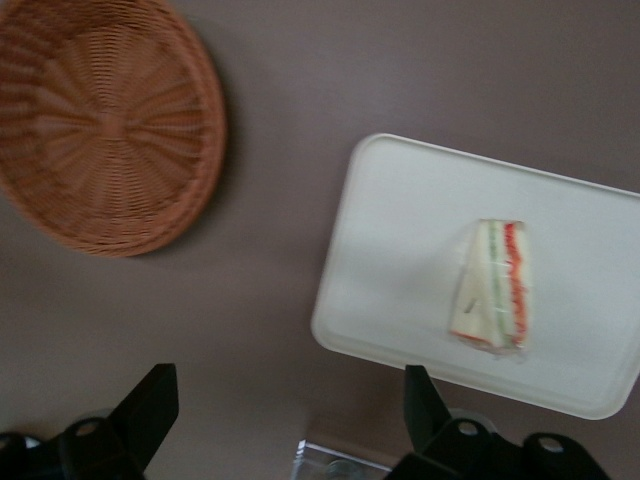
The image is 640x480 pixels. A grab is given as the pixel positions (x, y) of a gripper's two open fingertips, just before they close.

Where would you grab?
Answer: [[471, 304], [542, 313]]

